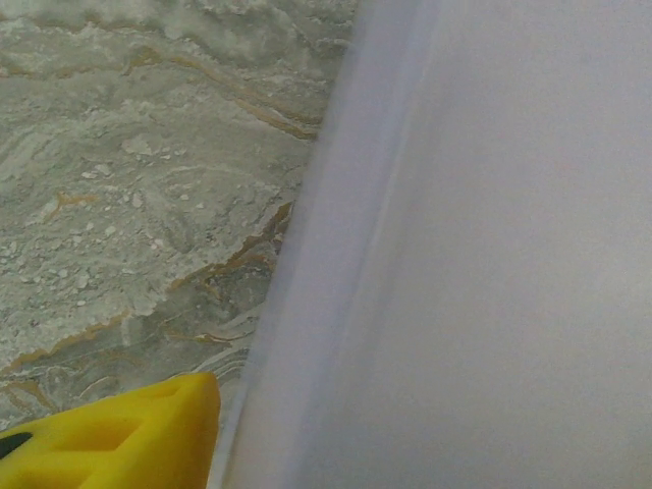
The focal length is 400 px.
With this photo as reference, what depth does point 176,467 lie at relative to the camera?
0.234 feet

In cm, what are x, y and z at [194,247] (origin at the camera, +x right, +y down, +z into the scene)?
(-5.6, 0.1, 16.5)

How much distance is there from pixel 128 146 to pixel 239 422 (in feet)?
0.42

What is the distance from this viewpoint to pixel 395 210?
162 mm

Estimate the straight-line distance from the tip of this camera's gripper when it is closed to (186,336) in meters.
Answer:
0.10

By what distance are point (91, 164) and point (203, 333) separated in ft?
0.26

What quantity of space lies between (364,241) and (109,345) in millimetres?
113

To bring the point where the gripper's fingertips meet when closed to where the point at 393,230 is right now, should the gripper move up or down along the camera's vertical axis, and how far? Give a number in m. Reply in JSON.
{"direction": "up", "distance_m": 0.041}

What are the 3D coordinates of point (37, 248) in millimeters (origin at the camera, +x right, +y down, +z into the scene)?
(-114, 1, 153)

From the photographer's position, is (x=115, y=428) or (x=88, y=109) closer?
(x=115, y=428)

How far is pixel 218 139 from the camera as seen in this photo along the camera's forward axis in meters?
0.16

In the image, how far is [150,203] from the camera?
0.16m

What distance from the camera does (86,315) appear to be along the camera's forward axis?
0.524 feet

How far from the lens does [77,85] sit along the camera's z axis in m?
0.15

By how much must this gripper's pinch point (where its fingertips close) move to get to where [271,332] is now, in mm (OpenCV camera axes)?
(-27, 3, 81)

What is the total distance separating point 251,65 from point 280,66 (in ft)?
0.04

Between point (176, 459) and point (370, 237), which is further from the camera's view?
point (370, 237)

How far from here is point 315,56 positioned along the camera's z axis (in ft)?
0.54

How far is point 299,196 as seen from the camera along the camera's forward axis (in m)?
0.17

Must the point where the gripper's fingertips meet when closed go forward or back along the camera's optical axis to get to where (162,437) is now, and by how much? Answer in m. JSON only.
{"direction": "back", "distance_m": 0.027}

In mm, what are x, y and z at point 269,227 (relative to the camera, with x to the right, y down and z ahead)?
(-26, -7, 169)

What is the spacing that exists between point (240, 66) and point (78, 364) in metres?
0.14

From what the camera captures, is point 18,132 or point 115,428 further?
point 18,132

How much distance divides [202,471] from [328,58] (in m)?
0.15

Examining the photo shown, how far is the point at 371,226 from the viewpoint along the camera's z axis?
0.545 ft
